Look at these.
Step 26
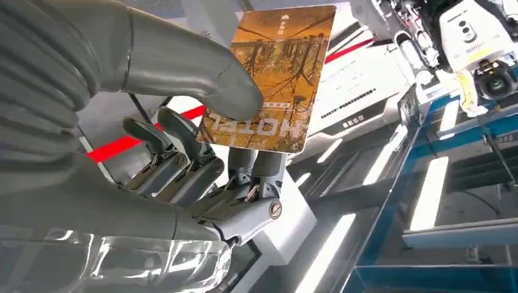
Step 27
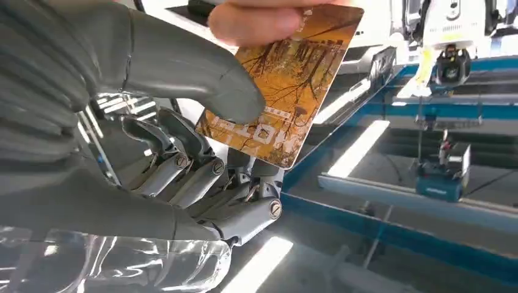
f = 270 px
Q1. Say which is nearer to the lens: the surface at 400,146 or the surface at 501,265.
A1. surface at 501,265

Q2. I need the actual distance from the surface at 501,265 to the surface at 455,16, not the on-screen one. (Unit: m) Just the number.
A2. 1.40

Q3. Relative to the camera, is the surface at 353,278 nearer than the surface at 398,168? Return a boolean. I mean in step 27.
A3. true

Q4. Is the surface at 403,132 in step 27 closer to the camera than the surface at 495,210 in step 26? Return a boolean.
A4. false

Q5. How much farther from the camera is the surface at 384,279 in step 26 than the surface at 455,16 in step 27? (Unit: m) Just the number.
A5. 0.70

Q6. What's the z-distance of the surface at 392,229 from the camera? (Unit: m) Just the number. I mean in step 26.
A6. 2.52

